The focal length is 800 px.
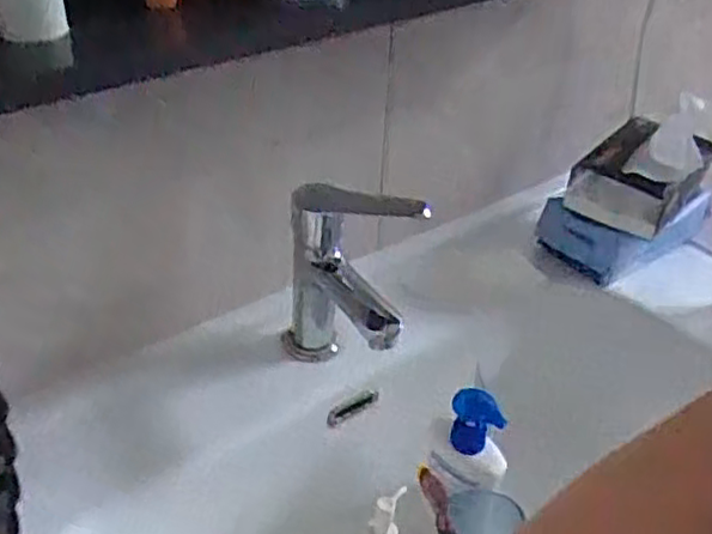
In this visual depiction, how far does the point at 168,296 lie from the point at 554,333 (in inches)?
14.75

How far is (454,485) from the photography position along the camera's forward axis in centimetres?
70.4

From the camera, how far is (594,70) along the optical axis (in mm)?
914

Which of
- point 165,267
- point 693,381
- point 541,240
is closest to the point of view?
point 165,267

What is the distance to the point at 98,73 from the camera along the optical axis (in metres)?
0.478

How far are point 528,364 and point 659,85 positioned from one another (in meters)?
0.424

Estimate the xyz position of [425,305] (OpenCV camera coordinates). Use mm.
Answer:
(68, 38, 784)

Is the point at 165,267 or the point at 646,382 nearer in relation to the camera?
the point at 165,267

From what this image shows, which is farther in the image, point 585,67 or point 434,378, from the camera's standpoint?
point 585,67

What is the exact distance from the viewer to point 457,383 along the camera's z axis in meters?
0.763

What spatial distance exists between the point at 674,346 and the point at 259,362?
0.401m

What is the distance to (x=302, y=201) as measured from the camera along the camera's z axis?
0.664 metres

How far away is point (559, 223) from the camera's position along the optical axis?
0.838m

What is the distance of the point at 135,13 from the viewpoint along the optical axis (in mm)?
491

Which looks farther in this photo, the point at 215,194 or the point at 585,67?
the point at 585,67

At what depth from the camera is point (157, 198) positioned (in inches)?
25.96

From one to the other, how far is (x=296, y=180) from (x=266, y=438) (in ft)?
0.759

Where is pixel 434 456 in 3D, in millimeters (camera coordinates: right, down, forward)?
(71, 170, 721)

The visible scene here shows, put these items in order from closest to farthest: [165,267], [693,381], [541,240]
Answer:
[165,267] < [693,381] < [541,240]

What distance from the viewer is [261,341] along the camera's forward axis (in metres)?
0.742

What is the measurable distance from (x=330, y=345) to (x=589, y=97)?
444 millimetres

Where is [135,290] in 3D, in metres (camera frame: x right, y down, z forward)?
(-0.185, 0.020, 0.672)

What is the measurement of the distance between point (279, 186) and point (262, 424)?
21.2cm
